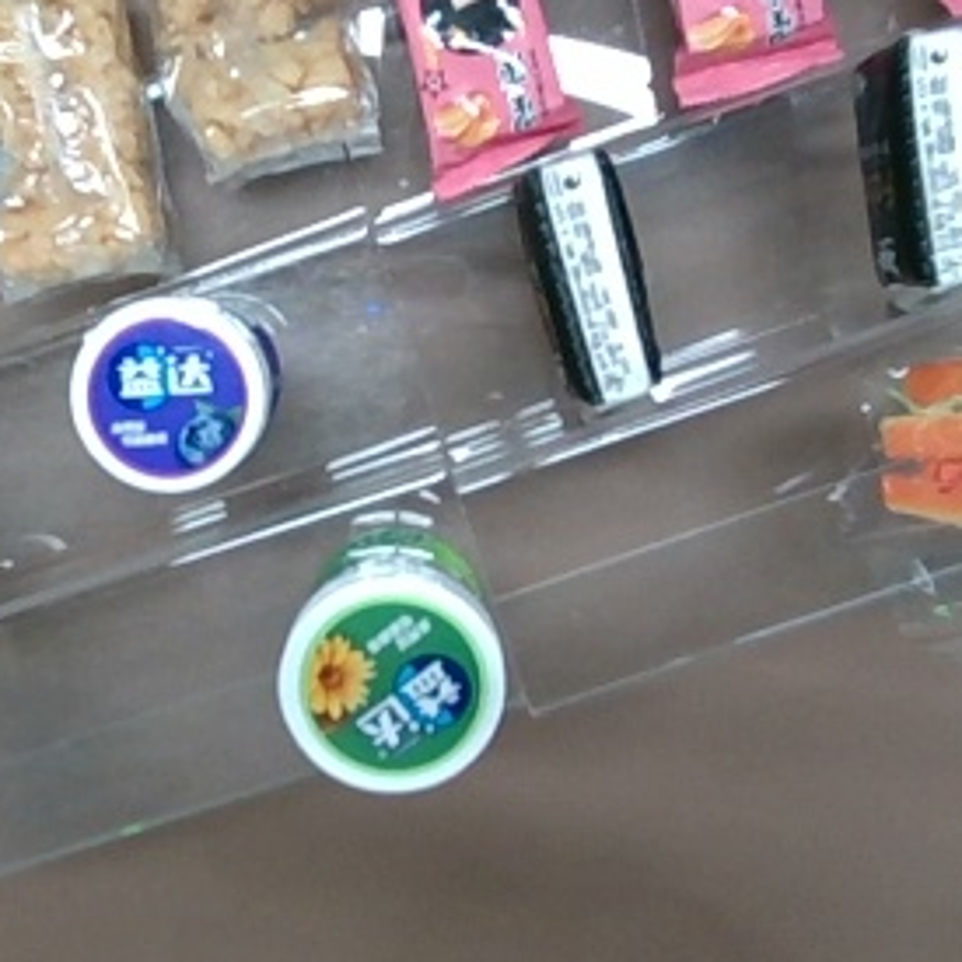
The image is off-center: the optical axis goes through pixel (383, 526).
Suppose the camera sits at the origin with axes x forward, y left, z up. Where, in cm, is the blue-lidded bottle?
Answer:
(38.0, 5.8, 3.7)
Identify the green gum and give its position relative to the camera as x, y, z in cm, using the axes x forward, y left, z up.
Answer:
(32.5, -0.3, -3.4)
